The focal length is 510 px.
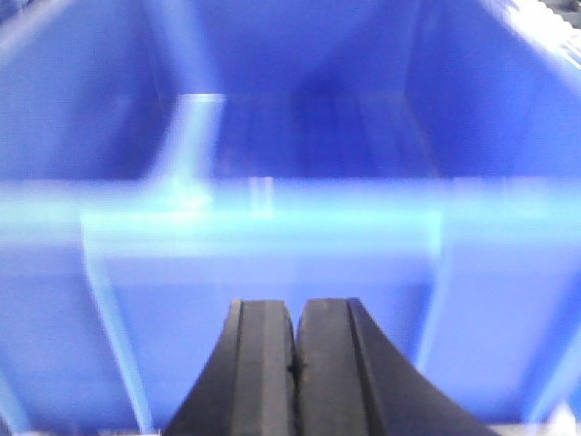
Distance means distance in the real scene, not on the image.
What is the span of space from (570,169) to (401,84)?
37.9 centimetres

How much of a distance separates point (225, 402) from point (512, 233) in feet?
0.50

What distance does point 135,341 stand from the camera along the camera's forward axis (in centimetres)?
23.8

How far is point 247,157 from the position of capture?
52.5cm

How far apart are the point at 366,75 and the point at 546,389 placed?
450mm

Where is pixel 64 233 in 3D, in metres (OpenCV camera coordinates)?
(-0.086, 0.006, 0.196)

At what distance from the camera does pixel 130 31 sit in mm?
539

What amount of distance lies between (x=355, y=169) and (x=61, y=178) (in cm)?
26.6

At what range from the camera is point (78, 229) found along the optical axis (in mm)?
195

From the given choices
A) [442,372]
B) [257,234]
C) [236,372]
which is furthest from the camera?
[442,372]

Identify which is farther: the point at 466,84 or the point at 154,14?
the point at 154,14

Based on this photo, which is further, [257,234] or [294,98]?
[294,98]

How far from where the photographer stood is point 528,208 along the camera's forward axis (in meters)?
0.20

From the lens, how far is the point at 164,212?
19.4cm

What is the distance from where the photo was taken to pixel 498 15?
1.195 feet

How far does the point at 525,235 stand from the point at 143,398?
0.20 m

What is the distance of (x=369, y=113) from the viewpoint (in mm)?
595

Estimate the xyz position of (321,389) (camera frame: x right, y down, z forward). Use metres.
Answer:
(0.005, 0.027, 0.083)

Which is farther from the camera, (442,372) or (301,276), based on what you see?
(442,372)

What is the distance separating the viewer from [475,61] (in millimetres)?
406

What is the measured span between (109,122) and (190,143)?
0.09 m

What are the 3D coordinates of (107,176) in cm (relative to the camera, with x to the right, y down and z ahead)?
(-16.6, -3.8, 46.6)

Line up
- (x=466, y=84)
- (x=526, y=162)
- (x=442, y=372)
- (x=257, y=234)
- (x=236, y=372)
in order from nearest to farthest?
(x=236, y=372), (x=257, y=234), (x=442, y=372), (x=526, y=162), (x=466, y=84)
